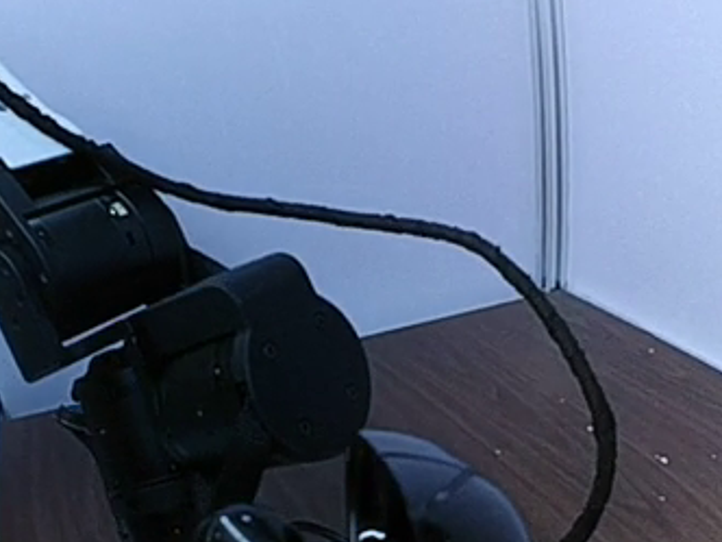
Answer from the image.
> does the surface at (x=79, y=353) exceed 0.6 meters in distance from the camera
No
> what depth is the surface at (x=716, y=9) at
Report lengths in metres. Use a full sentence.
The surface at (x=716, y=9) is at a depth of 0.67 meters.
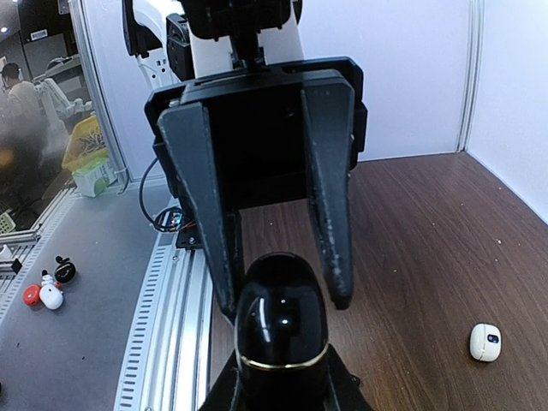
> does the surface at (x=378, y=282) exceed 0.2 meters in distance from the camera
Yes
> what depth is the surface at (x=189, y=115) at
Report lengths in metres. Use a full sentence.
The surface at (x=189, y=115) is at a depth of 0.10 meters.
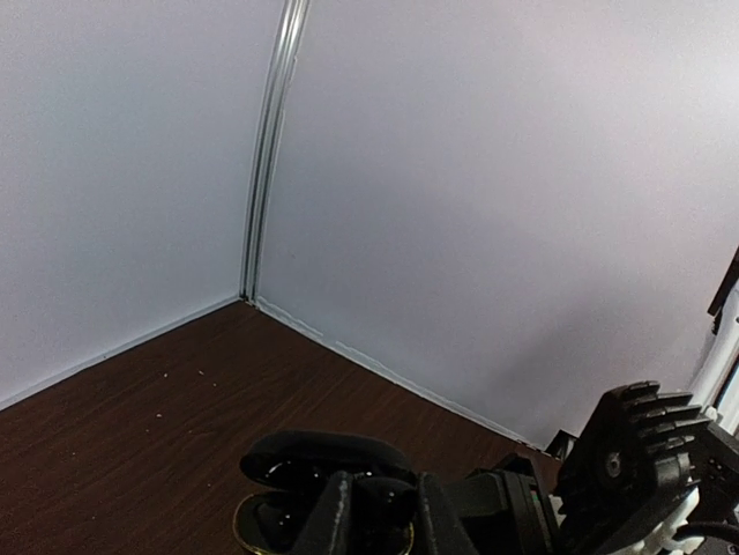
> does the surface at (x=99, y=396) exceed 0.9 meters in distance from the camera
No
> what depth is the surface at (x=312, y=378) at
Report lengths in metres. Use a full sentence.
The surface at (x=312, y=378) is at a depth of 0.62 meters.
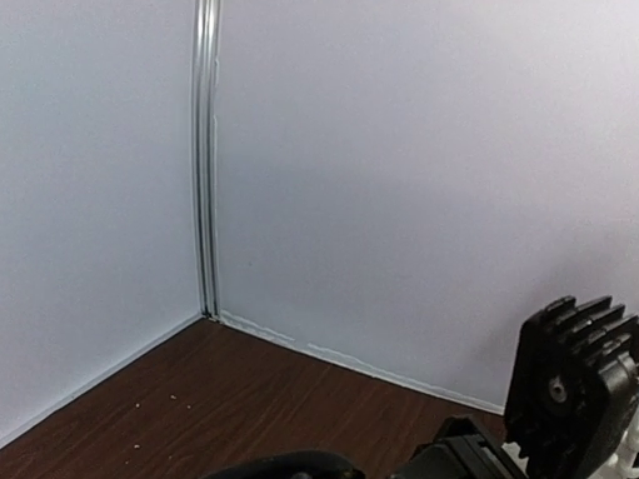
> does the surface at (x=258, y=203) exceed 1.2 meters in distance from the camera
No
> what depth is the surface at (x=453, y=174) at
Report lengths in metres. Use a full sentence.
The surface at (x=453, y=174) is at a depth of 0.59 meters.
